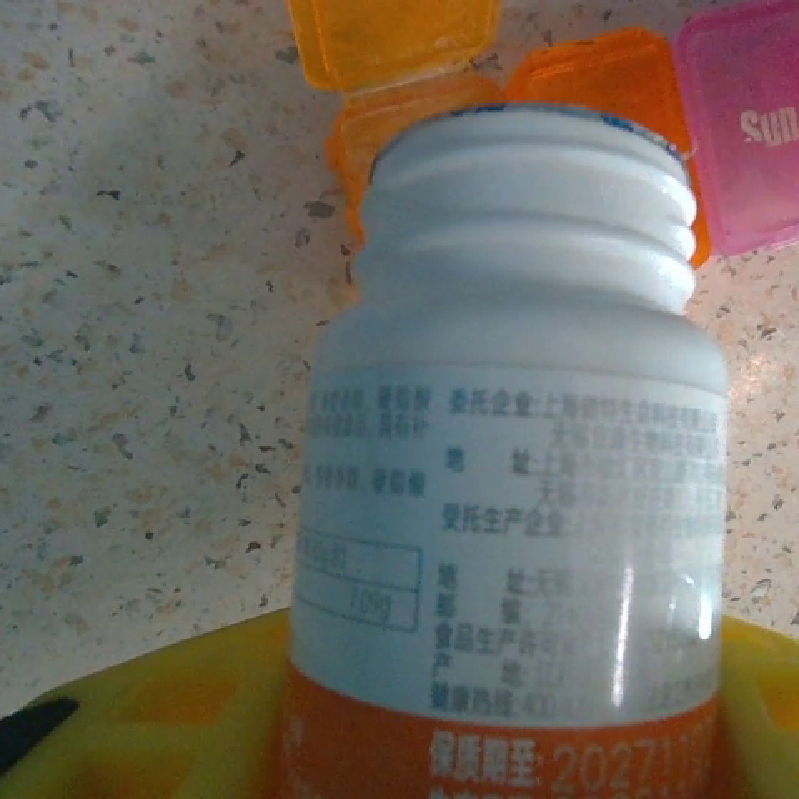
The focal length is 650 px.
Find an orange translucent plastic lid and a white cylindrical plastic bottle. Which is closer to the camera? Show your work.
Orange translucent plastic lid: at (355, 42), depth ~ 8.7 cm
White cylindrical plastic bottle: at (506, 615), depth ~ 5.3 cm
Comparison: 5.3 < 8.7
Closer to the camera: white cylindrical plastic bottle
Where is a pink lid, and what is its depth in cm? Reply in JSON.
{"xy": [766, 124], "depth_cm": 11.1}
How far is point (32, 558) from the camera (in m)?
0.113
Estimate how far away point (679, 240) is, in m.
0.066
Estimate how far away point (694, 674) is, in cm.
6.0
